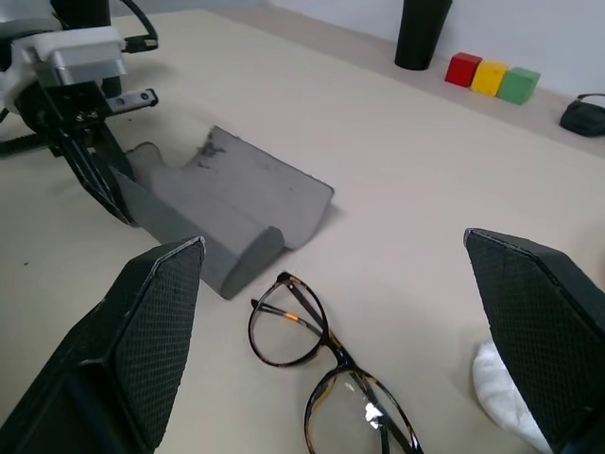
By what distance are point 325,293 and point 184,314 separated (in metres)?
0.17

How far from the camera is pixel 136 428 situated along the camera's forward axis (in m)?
0.06

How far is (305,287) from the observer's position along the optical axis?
0.26m

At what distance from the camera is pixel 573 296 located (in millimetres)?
64

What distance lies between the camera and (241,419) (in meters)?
0.19

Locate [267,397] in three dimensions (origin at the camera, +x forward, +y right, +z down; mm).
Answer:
(197, -16, 91)

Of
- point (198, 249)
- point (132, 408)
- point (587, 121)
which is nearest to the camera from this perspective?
point (132, 408)

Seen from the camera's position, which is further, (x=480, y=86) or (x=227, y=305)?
(x=480, y=86)

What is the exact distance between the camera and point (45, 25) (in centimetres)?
24.8

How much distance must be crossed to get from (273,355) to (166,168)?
21.1 cm

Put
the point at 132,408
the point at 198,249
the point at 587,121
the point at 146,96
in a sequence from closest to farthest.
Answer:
the point at 132,408 < the point at 198,249 < the point at 146,96 < the point at 587,121

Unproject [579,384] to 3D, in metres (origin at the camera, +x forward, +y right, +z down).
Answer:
(0.062, 0.047, 0.027)

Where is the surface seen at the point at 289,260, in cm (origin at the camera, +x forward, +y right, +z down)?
(27.4, -0.7, 2.6)

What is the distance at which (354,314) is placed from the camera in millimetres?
241

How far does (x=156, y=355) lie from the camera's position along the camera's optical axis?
6.9 centimetres

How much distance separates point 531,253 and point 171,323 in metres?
0.07

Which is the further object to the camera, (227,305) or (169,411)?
(227,305)

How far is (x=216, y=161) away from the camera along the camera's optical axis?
354 millimetres

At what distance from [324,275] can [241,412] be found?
108 millimetres

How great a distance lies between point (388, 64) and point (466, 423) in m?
0.61

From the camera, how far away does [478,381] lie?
0.20 m
